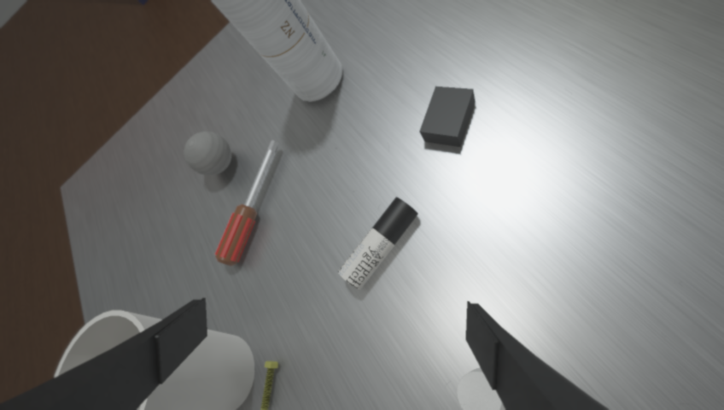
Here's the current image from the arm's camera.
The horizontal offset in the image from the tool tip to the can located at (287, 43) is 54 mm left.
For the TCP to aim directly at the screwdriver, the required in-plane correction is 99 mm left and 4 mm up.
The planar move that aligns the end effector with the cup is 95 mm left and 80 mm down.
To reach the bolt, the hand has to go left.
